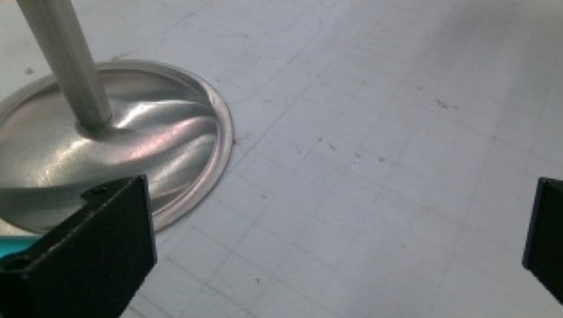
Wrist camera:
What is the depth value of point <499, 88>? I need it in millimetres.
283 millimetres

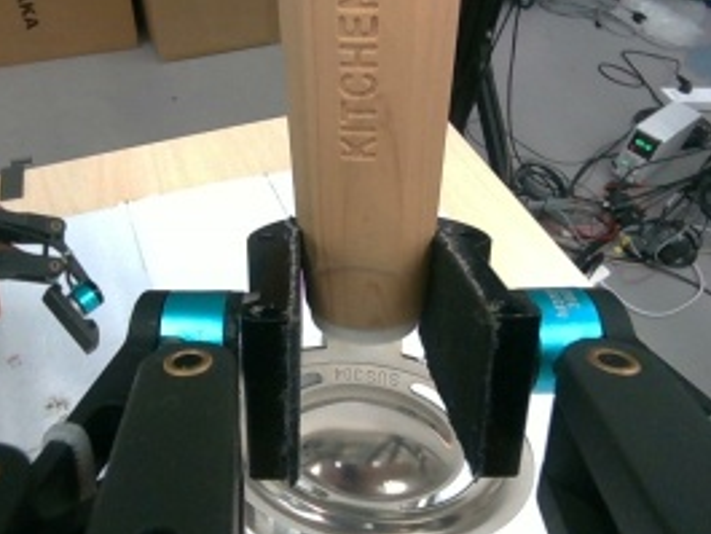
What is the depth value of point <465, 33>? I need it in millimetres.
1295 millimetres

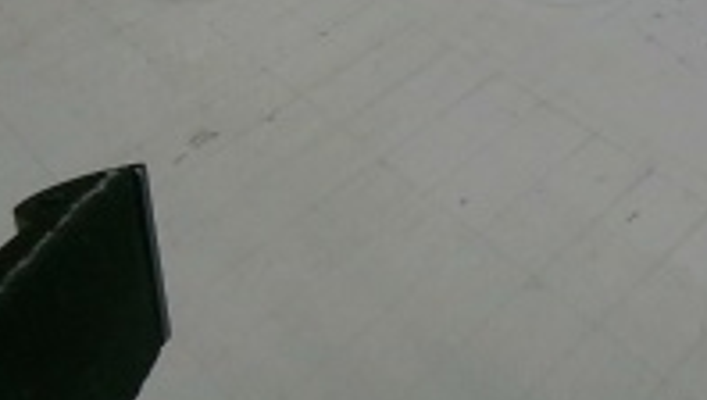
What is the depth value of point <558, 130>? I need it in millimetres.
217 millimetres

